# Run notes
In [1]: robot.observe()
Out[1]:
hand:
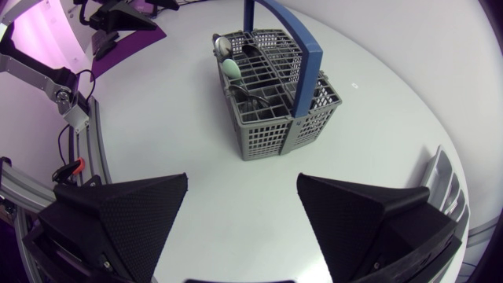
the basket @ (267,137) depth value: 24.7 centimetres
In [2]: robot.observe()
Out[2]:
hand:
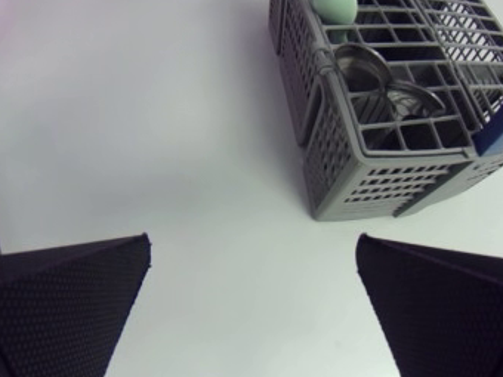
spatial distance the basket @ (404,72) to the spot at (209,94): 17.8 centimetres
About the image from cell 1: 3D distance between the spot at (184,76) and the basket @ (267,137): 30.1 centimetres
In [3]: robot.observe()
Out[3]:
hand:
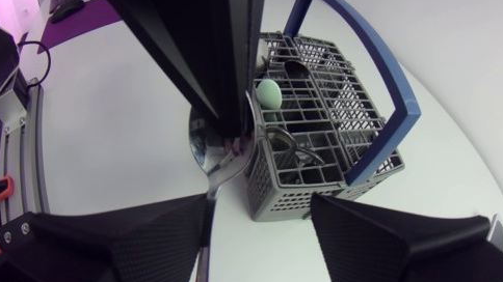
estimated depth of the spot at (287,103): 23.3 centimetres
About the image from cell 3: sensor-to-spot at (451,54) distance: 44.0 centimetres
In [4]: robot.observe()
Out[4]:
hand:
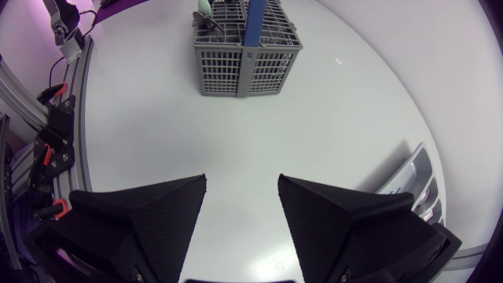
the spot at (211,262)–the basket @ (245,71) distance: 27.8 centimetres
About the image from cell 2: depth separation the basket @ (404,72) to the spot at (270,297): 7.7 centimetres
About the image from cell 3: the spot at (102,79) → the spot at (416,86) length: 75.7 centimetres
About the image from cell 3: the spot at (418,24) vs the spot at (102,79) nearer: the spot at (102,79)
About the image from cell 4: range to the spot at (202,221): 22.4 centimetres
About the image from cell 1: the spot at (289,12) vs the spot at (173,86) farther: the spot at (173,86)
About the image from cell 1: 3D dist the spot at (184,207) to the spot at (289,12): 31.6 centimetres
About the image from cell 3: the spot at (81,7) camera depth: 49.8 centimetres
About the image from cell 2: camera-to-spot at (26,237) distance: 23.9 centimetres
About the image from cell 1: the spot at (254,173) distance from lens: 29.7 centimetres
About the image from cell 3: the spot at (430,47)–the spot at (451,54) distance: 6.9 centimetres
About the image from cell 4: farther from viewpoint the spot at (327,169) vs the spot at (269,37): the spot at (327,169)
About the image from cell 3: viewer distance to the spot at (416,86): 53.3 centimetres
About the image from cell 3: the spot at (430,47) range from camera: 48.8 centimetres
